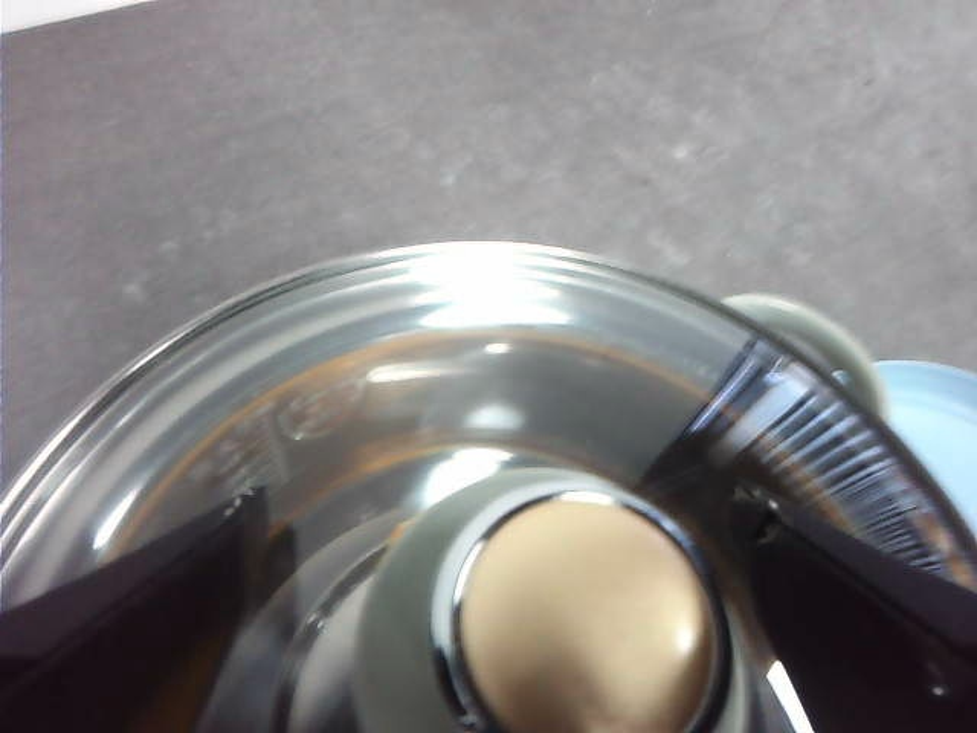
Would a move to the left bring the gripper in line with the lid @ (371, 385)? Return a boolean.
true

By how much should the gripper move forward to bring its tips level with the lid @ (371, 385) (centimetres)?
6.9

